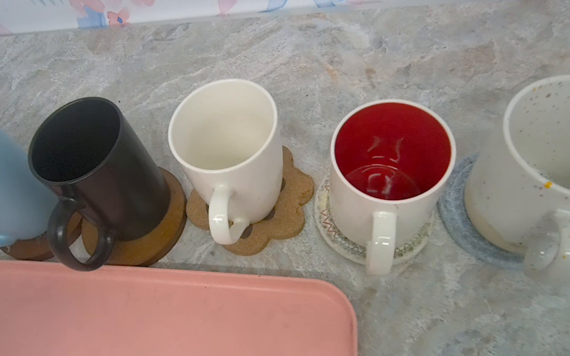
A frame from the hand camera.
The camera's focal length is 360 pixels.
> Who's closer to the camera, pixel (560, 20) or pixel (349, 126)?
pixel (349, 126)
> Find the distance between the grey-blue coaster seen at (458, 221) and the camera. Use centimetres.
around 31.3 cm
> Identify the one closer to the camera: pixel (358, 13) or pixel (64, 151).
pixel (64, 151)
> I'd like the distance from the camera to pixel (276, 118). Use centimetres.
around 25.9 cm
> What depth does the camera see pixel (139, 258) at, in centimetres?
around 32.0 cm
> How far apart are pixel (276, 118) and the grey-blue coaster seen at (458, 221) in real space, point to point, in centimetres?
around 17.9 cm
